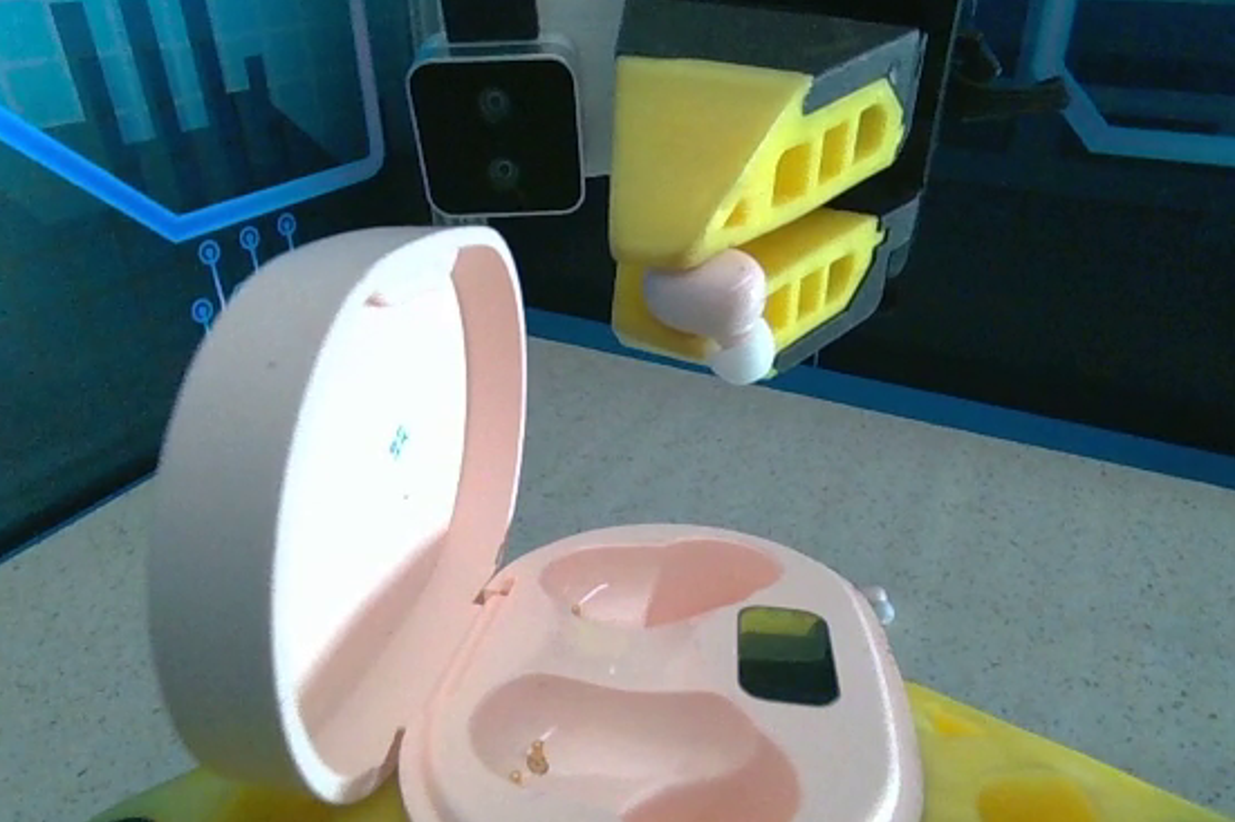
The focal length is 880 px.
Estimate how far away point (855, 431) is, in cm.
65.6
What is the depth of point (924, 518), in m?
0.56
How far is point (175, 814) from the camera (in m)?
0.07
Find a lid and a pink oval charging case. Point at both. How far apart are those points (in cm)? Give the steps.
Lid: at (310, 677), depth ≈ 6.9 cm
Pink oval charging case: at (639, 731), depth ≈ 7.2 cm
Offset across the image ≈ 2.7 cm
Depth offset = 7.2 - 6.9 = 0.3 cm
Straight-line distance = √(offset across the image² + depth offset²) = √(2.7² + 0.3²) = 2.7 cm
